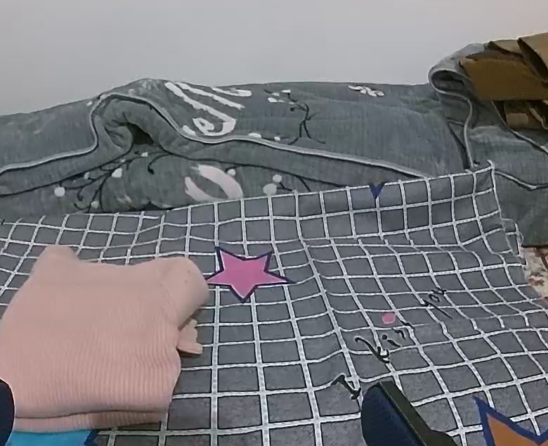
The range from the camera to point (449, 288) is 549mm.
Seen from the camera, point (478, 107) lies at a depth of 704mm.
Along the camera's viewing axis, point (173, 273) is 455mm out.
